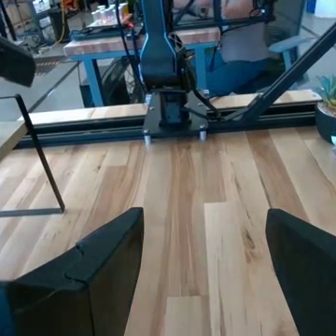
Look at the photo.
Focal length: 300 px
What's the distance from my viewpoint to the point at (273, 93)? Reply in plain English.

The point at (273, 93) sits 0.537 meters from the camera.

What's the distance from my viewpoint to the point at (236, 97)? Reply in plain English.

The point at (236, 97) sits 0.704 meters from the camera.

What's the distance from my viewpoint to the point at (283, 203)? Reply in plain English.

The point at (283, 203) sits 0.402 meters from the camera.

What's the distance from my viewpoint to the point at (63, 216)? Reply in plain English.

The point at (63, 216) sits 0.439 meters from the camera.

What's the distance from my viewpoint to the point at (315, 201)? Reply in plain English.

The point at (315, 201) sits 0.393 meters from the camera.

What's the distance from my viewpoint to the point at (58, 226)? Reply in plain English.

The point at (58, 226) sits 0.423 meters from the camera.

